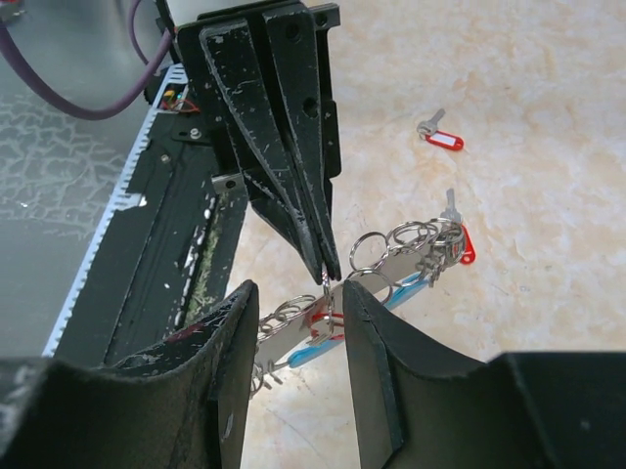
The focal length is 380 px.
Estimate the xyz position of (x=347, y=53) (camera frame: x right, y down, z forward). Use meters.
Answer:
(0.052, -0.273, 0.563)

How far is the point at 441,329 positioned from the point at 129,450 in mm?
371

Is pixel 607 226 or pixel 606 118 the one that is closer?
pixel 607 226

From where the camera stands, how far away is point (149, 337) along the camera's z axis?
1.267 ft

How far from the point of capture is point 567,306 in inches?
15.05

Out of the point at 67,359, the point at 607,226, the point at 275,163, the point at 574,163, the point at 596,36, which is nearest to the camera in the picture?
the point at 275,163

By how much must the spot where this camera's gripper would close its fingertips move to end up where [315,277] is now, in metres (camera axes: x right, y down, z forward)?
(0.005, -0.002, 0.029)

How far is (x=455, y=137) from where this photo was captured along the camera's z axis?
47.9 centimetres

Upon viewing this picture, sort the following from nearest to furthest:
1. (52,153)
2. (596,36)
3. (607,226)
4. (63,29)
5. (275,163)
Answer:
(275,163) → (607,226) → (52,153) → (596,36) → (63,29)

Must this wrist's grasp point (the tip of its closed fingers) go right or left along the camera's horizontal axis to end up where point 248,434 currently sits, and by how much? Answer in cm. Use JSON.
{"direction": "left", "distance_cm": 5.4}

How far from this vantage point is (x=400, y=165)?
0.47 m

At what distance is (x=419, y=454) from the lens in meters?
0.06

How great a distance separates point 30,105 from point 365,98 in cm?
46.7

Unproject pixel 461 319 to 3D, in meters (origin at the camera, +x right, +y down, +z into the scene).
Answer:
(0.148, 0.082, 0.382)

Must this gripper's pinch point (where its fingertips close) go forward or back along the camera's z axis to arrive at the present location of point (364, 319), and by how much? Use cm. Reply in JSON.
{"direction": "back", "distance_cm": 4.6}

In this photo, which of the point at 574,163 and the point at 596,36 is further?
the point at 596,36

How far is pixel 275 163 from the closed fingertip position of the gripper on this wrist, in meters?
0.06

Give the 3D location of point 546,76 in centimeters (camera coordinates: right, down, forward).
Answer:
(32.3, -22.3, 52.4)

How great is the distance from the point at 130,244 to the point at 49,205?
124 millimetres

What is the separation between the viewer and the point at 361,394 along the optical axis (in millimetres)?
102

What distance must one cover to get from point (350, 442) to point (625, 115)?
521mm

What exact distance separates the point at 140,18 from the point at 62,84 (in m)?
0.17

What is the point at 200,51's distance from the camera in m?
0.17

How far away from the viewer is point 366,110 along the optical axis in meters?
0.51

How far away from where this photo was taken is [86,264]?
421mm

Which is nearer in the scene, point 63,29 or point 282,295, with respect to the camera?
point 282,295

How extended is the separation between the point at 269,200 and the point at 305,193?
0.151ft
